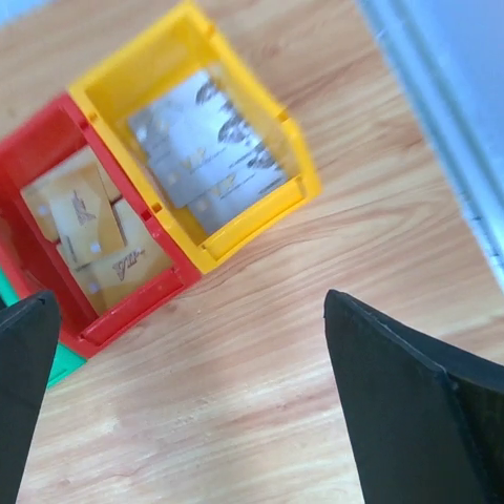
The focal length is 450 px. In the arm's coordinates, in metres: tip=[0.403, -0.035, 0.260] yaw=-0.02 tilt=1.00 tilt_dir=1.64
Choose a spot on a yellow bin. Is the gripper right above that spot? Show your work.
Yellow bin: at (181, 47)
Where the gripper would land: (228, 304)
Offset right in the picture ≈ -0.034 m
Offset up in the picture ≈ 0.215 m
Picture right, in the arm's axes = (cos(yaw), sin(yaw)) = (cos(-0.02), sin(-0.02)) = (1.000, -0.020)
Picture up, in the arm's axes = (-sin(yaw), cos(yaw)) = (0.020, 1.000)
Move = offset right × picture right + offset up × picture up = -0.034 × (1.000, -0.020) + 0.215 × (0.020, 1.000) = (-0.030, 0.216) m
New position = tip + move = (0.403, -0.035) + (-0.030, 0.216) = (0.373, 0.181) m
Length of the move = √((-0.030)² + 0.216²) = 0.218 m
Lined up (within 0.02 m)? 0.218 ≥ 0.02, so no
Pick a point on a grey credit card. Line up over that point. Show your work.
Grey credit card: at (196, 139)
Where the gripper would land: (228, 304)
Offset right in the picture ≈ -0.026 m
Offset up in the picture ≈ 0.149 m
Picture right, in the arm's axes = (cos(yaw), sin(yaw)) = (cos(-0.02), sin(-0.02)) = (1.000, -0.020)
Picture up, in the arm's axes = (-sin(yaw), cos(yaw)) = (0.020, 1.000)
Move = offset right × picture right + offset up × picture up = -0.026 × (1.000, -0.020) + 0.149 × (0.020, 1.000) = (-0.023, 0.150) m
New position = tip + move = (0.403, -0.035) + (-0.023, 0.150) = (0.380, 0.115) m
Length of the move = √((-0.023)² + 0.150²) = 0.152 m
Lined up already (within 0.02 m)? 0.152 ≥ 0.02, so no
